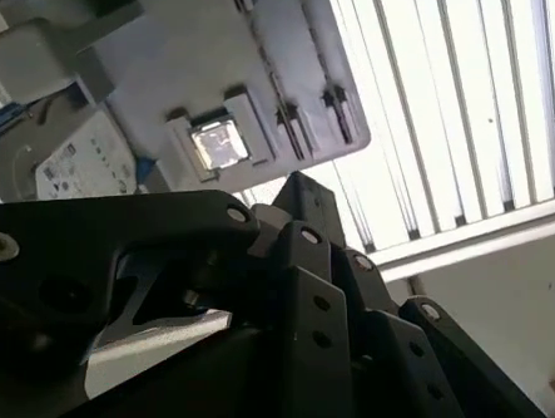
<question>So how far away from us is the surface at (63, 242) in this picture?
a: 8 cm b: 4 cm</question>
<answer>a</answer>
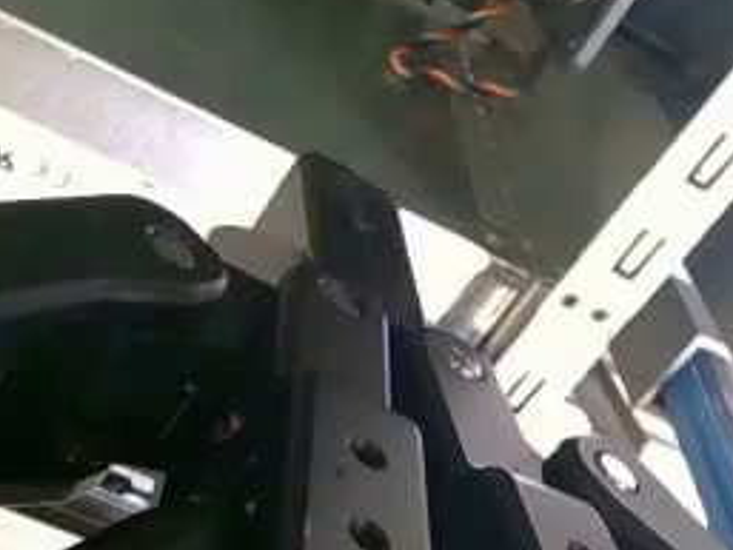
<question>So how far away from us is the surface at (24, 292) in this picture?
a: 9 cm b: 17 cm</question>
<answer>a</answer>
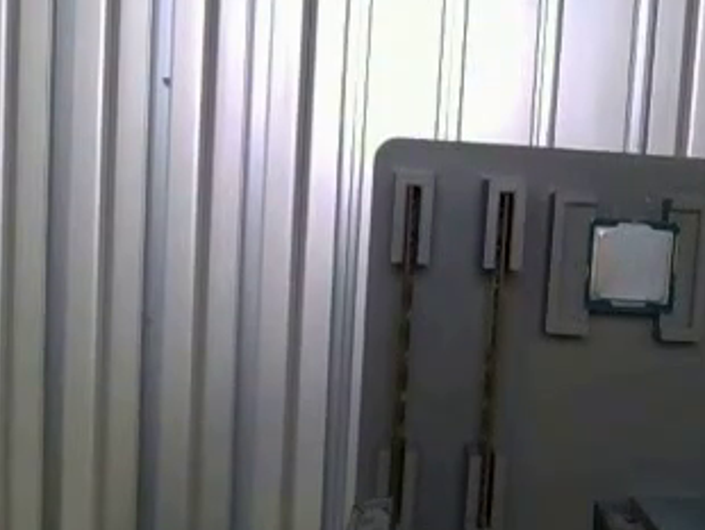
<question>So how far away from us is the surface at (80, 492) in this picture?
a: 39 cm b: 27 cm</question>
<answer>a</answer>
